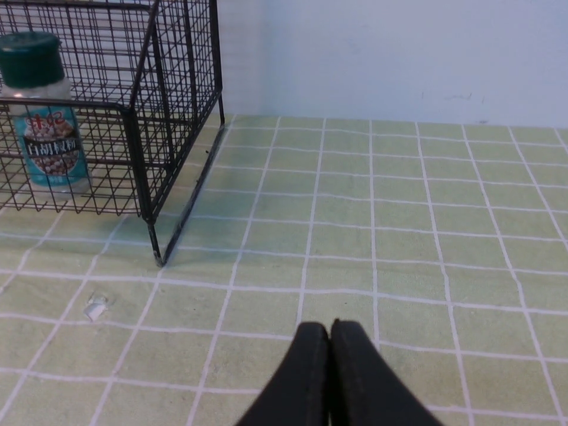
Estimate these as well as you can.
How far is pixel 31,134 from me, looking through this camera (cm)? 35.3 centimeters
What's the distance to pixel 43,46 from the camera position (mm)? 322 millimeters
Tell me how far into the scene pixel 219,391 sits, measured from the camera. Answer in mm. 296 millimeters
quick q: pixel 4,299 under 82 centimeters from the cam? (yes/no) yes
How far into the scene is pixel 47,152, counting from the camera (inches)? 14.3 inches
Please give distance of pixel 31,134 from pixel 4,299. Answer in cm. 10.8 centimeters
